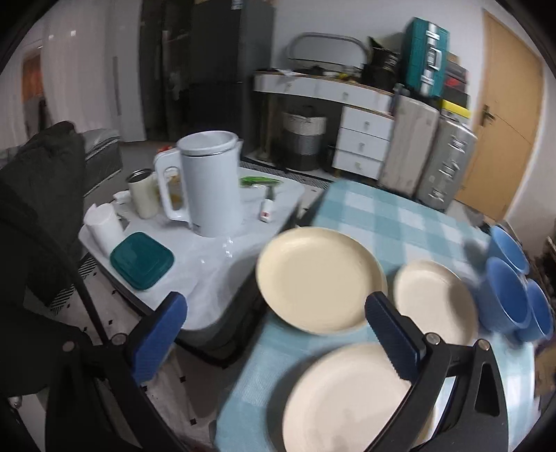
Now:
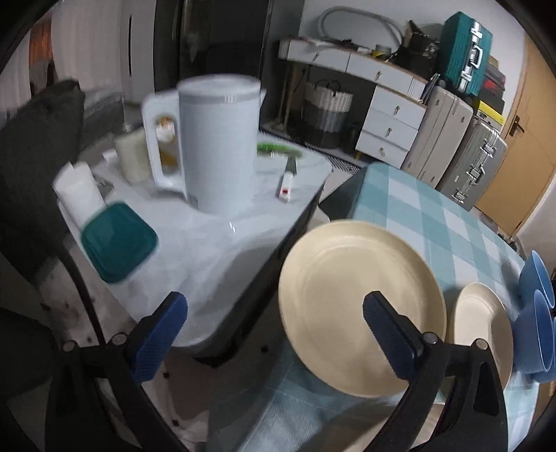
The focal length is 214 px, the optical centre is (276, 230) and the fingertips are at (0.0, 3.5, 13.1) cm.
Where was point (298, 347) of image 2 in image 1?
[275, 310]
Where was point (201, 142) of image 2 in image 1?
[199, 184]
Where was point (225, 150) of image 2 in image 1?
[217, 188]
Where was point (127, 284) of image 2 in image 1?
[153, 291]
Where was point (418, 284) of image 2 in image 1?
[364, 266]
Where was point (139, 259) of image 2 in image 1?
[162, 271]
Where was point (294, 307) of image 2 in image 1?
[270, 290]
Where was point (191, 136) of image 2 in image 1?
[191, 180]
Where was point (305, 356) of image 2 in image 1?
[281, 314]
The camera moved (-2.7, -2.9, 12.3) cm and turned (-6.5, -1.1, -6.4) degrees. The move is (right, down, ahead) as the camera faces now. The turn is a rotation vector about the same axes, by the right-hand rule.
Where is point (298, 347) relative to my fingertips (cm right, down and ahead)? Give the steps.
Match in image 1: (275, 310)
Lens distortion: too large to triangulate
Depth ≈ 14.8 cm
Right of the camera ≈ 1.7 cm
Down from the camera ≈ 9.1 cm
Offset = (right, down, depth) - fingertips = (1.7, 9.1, 14.8) - (0.0, 3.5, 13.1) = (1.7, 5.6, 1.7) cm
Between the fingers? no
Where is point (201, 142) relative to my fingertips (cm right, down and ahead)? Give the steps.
Match in image 1: (199, 184)
Lens distortion: too large to triangulate
Depth ≈ 28.3 cm
Right of the camera ≈ -11.1 cm
Down from the camera ≈ -13.1 cm
Offset = (right, down, depth) - fingertips = (-11.1, -13.1, 28.3) - (0.0, 3.5, 13.1) = (-11.1, -16.6, 15.2) cm
Between the fingers? no
